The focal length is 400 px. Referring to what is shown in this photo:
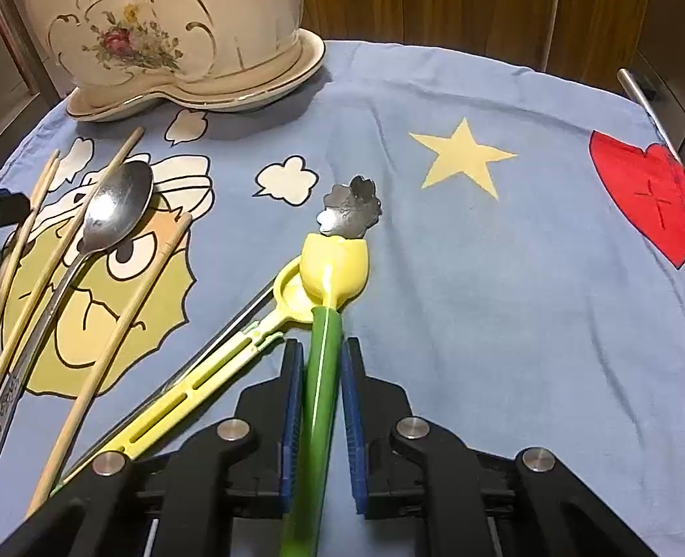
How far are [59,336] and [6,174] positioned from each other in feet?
0.559

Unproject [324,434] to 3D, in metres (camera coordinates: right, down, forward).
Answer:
(-0.005, 0.045, 0.111)

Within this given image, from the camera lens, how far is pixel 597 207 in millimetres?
155

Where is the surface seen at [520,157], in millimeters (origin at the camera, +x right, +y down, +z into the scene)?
(86, -57, 174)

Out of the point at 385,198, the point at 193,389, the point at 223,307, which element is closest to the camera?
the point at 193,389

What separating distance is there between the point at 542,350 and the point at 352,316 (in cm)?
6.8

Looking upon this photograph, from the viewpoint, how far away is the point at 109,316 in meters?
0.147

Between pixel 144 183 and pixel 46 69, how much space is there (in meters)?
0.462

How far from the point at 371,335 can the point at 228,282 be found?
60 millimetres

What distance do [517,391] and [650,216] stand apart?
11.5 cm

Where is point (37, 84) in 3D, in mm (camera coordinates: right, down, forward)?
(-425, -266, 394)

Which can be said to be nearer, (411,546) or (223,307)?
(411,546)

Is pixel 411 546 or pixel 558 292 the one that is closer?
pixel 411 546

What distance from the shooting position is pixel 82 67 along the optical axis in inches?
6.91

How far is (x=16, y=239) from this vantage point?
17.7 centimetres

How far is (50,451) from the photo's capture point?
11.5 cm

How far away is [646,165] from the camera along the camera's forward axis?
0.167 metres

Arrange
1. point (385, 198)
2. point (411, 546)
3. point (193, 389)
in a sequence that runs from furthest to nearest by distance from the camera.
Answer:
point (385, 198)
point (193, 389)
point (411, 546)

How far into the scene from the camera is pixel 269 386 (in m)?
0.100

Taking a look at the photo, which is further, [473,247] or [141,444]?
[473,247]

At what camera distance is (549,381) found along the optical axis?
118 mm

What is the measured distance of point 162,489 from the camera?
0.220ft

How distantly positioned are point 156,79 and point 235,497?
0.730 ft
